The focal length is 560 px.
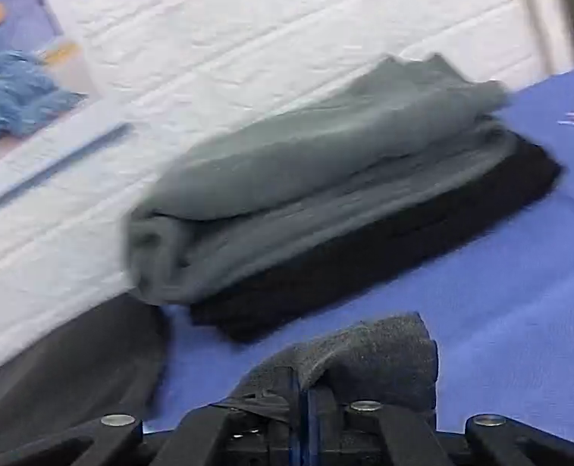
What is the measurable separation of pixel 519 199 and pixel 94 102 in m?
0.396

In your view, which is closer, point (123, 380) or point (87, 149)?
point (123, 380)

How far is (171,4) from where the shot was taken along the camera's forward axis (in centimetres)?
51.1

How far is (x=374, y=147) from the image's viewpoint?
377mm

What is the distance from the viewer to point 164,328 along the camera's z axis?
0.453 meters

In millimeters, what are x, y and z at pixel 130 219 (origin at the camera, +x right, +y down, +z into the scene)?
(-104, -9, 366)

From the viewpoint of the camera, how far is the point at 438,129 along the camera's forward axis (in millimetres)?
374

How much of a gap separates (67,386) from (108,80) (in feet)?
0.955

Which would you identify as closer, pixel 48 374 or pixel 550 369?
pixel 550 369

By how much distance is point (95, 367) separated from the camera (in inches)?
16.25

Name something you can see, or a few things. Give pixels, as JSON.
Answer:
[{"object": "pants", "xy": [368, 354]}]

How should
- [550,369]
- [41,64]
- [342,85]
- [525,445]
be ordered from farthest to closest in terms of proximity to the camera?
1. [342,85]
2. [41,64]
3. [550,369]
4. [525,445]

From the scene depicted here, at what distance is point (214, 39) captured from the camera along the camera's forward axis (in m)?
0.534

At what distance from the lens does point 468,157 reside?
0.397 m

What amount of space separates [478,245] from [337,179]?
11.2 cm

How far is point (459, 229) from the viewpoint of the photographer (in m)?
0.392

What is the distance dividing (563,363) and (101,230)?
17.88 inches

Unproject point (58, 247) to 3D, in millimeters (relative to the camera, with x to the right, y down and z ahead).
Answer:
(-239, 15, 556)
